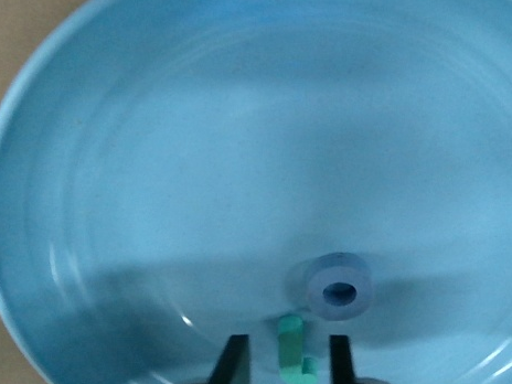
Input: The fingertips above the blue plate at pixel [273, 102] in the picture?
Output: No.
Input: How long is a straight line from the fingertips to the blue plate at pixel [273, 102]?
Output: Approximately 9.8 centimeters.
